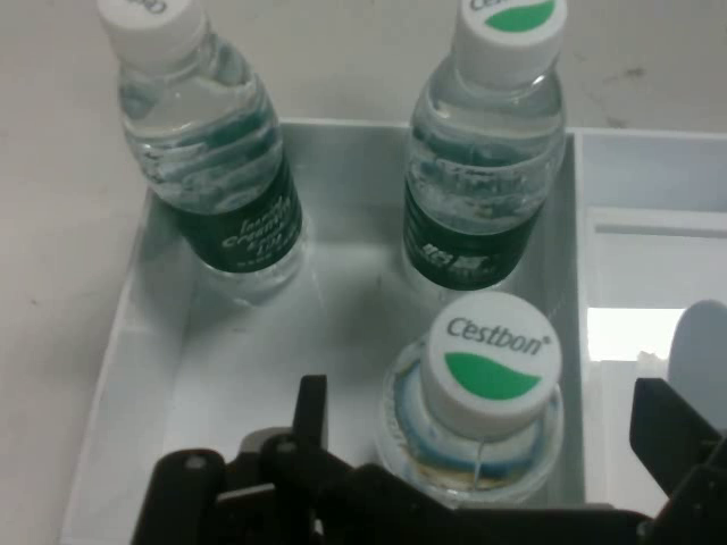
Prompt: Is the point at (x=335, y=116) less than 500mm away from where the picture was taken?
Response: Yes

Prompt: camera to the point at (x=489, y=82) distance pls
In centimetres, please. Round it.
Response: Approximately 21cm.

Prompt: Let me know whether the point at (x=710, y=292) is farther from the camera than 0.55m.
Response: No

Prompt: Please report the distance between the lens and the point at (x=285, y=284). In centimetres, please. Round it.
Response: 37cm or so.

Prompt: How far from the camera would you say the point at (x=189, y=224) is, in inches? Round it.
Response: About 12in from the camera.

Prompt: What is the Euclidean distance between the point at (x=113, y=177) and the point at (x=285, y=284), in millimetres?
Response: They're about 131mm apart.

